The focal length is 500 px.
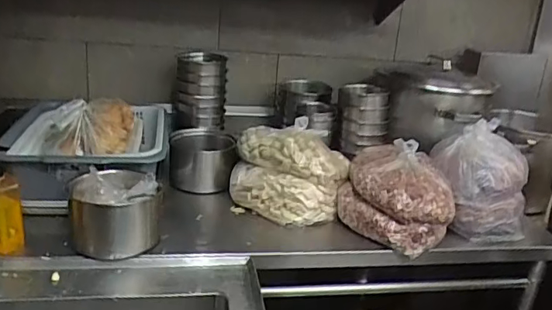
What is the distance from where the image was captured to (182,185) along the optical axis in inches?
57.24

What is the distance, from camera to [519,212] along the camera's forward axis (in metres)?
1.221

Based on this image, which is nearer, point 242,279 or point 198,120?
point 242,279

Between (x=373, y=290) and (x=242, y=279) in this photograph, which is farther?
(x=373, y=290)

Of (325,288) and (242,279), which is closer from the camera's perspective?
(242,279)

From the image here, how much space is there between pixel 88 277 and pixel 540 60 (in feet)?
5.127

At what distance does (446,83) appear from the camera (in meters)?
1.483

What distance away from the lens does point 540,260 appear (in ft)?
3.968

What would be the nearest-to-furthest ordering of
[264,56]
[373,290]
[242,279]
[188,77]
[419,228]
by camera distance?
[242,279] → [419,228] → [373,290] → [188,77] → [264,56]

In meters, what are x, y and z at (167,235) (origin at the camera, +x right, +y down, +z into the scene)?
(-0.244, 0.181, 1.122)

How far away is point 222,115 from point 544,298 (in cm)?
112.6

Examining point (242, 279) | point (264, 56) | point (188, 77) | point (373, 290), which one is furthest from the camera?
point (264, 56)

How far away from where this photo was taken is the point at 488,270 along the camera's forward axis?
122.8cm

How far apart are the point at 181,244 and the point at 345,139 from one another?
0.557 metres

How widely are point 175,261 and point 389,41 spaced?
3.605 feet

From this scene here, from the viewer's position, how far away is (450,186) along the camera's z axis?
3.966 ft

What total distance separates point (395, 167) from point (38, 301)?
81.5cm

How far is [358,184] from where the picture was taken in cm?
118.7

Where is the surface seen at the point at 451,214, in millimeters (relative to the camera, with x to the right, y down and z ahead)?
(405, 137, 1156)

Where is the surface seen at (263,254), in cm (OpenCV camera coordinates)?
(-2.6, 21.6, 108.8)

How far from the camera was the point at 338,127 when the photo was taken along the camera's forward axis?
4.570 feet

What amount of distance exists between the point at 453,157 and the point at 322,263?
0.431 meters

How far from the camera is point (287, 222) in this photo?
48.18 inches
